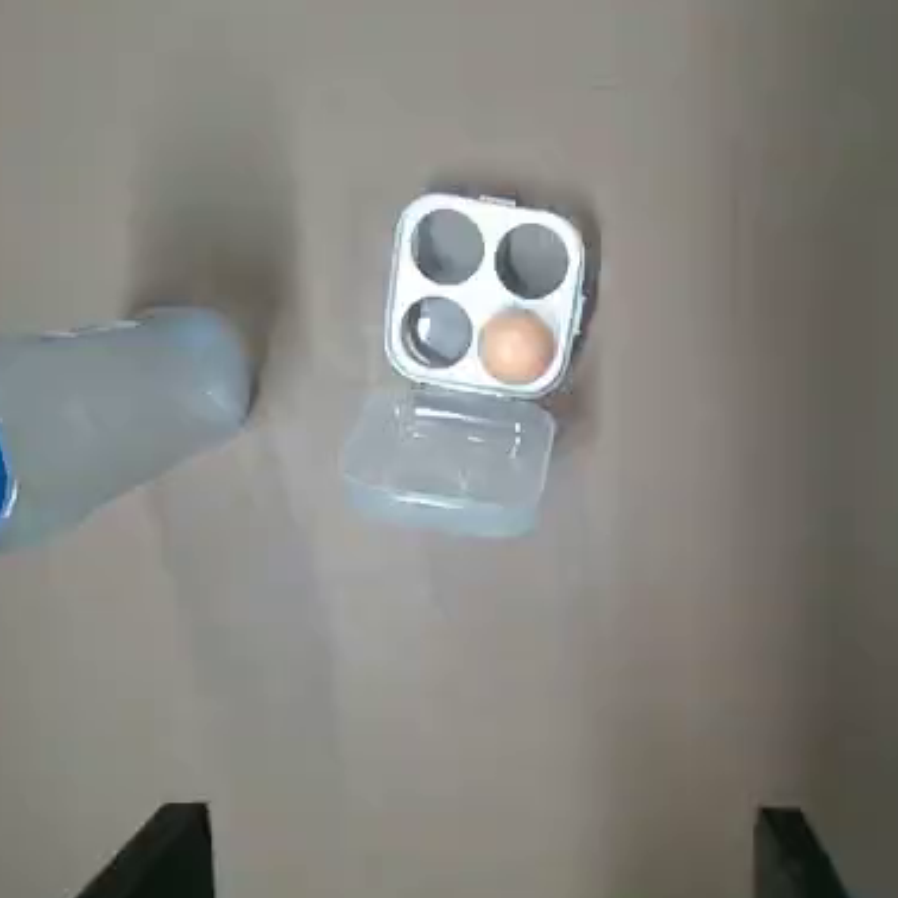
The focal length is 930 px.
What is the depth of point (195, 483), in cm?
58.0
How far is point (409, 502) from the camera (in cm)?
43.2
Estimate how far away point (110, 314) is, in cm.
55.3
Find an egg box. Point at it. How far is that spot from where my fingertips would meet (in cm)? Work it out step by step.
Where the fingertips would meet: pixel (489, 820), depth ≈ 15.6 cm
Egg box: pixel (447, 454), depth ≈ 47.6 cm
Ahead = object depth - fingertip depth = 47.6 - 15.6 = 32.0 cm
Right of the fingertips ≈ -3.8 cm
Down from the fingertips ≈ -8.5 cm
Straight-line distance = √(ahead² + right² + down²) = √(32.0² + (-3.8)² + (-8.5)²) = 33.3 cm
